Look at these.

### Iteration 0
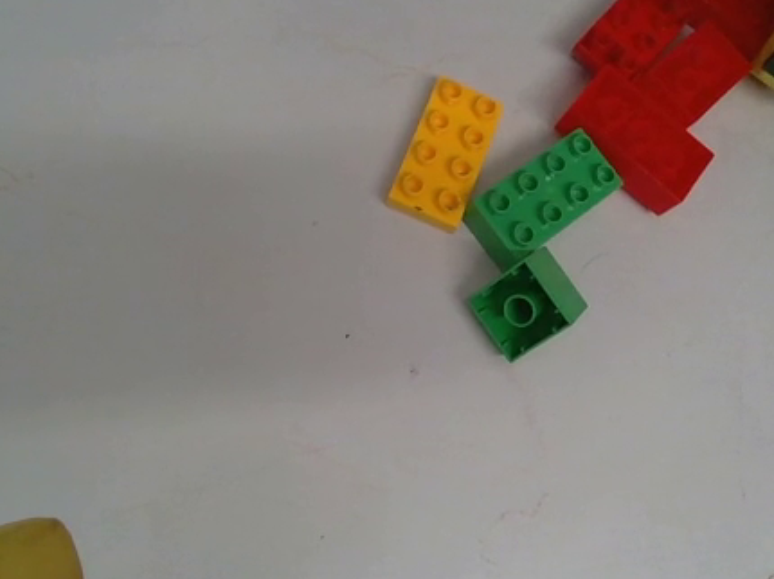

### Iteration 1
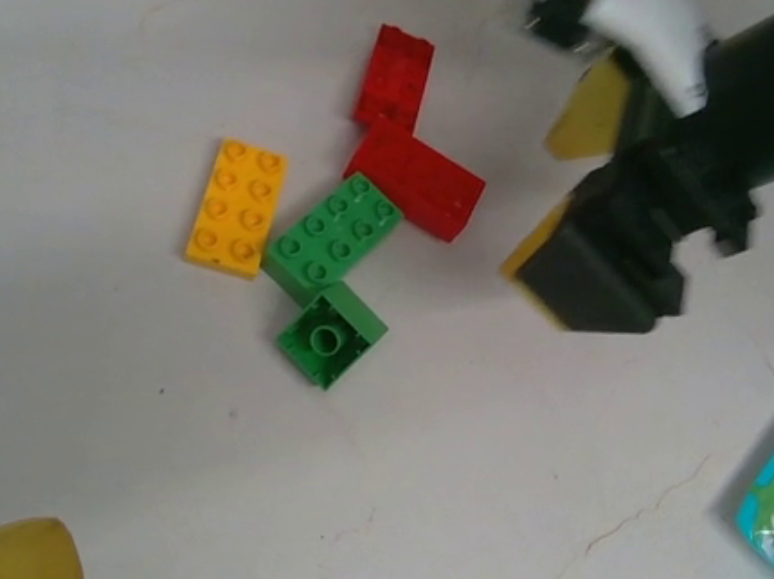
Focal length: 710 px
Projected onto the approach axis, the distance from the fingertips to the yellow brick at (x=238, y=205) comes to 9.2 inches.
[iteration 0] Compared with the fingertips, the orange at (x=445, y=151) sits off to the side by 0.3 inches right.
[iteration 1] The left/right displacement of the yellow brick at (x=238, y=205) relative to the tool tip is 3.3 inches left.
